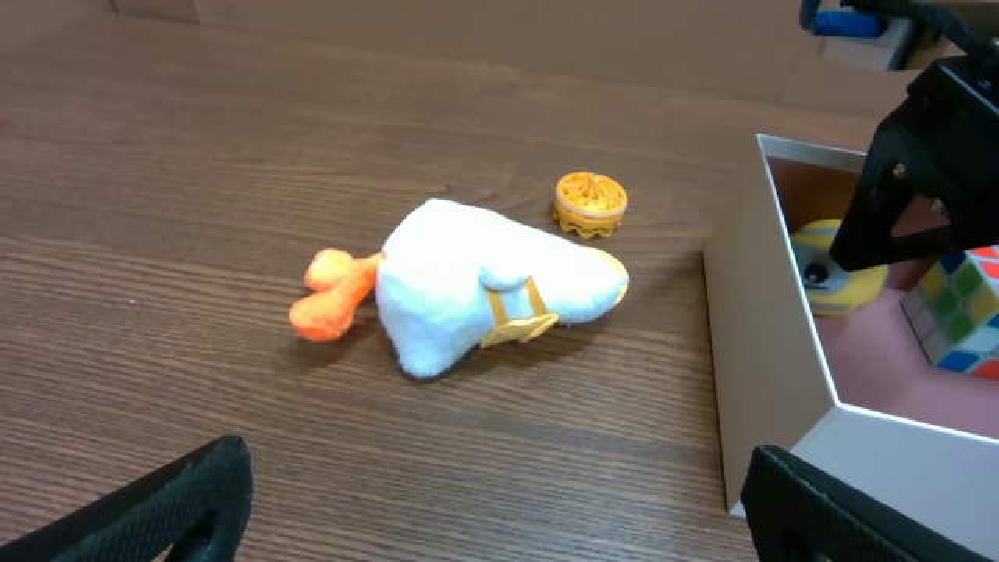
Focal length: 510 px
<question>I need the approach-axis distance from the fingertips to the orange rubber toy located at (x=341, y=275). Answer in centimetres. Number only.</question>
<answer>15.9</answer>
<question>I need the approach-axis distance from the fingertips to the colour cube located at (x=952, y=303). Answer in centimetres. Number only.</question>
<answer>18.6</answer>
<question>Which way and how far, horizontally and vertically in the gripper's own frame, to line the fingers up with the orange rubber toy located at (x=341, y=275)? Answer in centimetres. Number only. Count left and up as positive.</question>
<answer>(8.0, -3.7)</answer>
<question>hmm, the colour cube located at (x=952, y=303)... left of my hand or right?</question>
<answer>right</answer>
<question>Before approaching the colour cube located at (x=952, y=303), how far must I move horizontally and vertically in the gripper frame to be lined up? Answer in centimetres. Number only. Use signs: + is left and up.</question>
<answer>(-26.2, -6.7)</answer>
